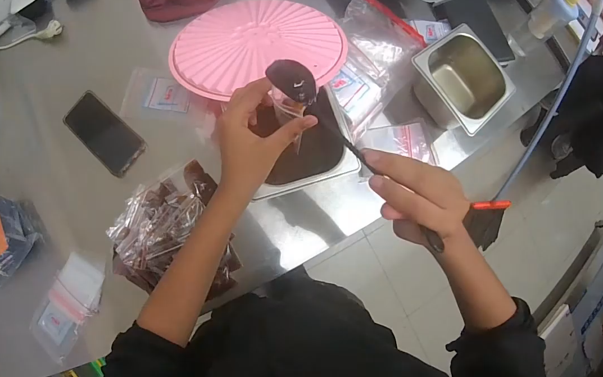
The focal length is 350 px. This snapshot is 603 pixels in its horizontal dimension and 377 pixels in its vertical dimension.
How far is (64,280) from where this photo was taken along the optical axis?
466mm

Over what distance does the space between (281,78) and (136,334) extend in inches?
11.53

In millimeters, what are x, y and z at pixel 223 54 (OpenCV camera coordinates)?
(-118, -203, 490)

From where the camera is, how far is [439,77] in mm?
614

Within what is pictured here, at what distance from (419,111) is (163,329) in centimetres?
56.7

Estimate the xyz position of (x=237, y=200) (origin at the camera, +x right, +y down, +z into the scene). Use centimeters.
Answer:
(-6.3, 1.3, 34.1)

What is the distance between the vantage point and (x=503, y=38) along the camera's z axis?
651 millimetres

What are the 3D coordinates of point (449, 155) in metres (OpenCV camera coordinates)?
(0.283, -0.057, 0.615)

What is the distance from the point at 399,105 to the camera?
0.661 m

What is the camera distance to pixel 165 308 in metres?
0.319

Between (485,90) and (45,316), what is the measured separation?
926 mm

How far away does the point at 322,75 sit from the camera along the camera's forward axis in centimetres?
47.4

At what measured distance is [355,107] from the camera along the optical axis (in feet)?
1.778

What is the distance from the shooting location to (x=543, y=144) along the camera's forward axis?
1.623m

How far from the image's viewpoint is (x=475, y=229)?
54.68 inches
